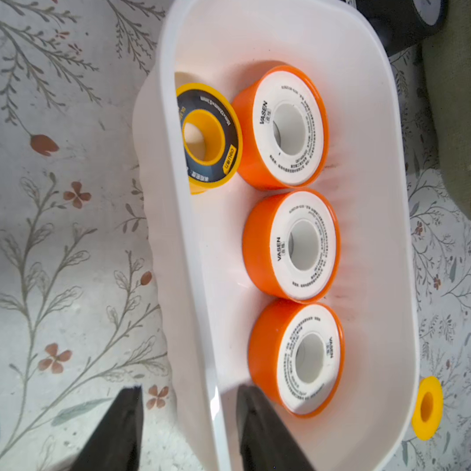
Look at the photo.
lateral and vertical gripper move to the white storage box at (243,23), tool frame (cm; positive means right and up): (2.4, 11.0)
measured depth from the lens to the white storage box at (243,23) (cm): 15.4
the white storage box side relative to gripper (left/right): right
